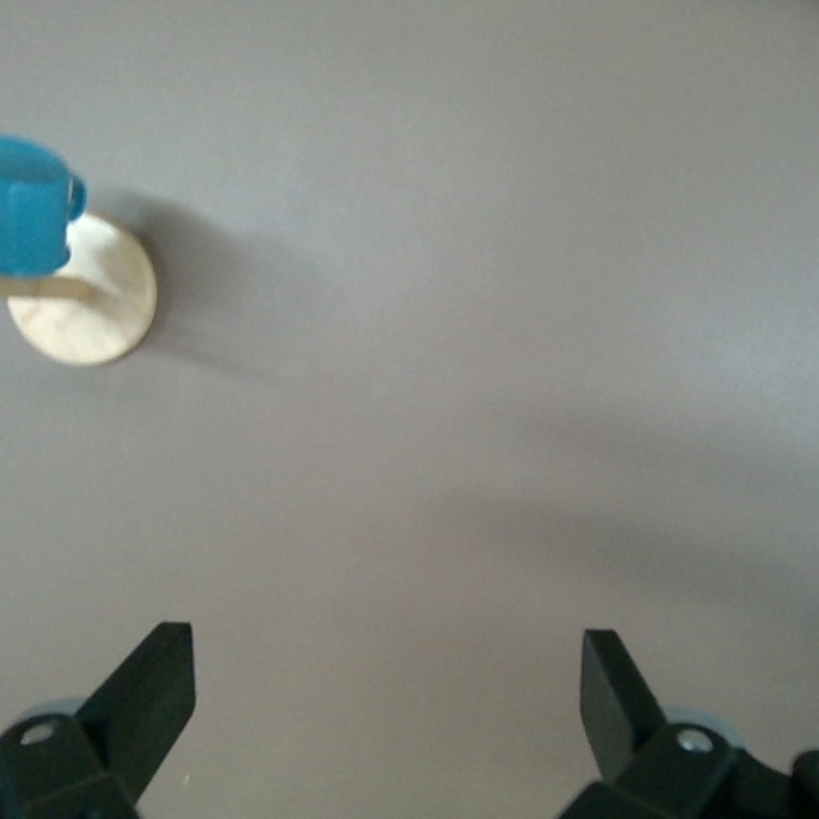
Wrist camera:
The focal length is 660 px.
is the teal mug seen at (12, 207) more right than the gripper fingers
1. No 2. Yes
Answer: 1
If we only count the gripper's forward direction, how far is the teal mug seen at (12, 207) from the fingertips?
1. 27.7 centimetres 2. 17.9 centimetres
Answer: 1
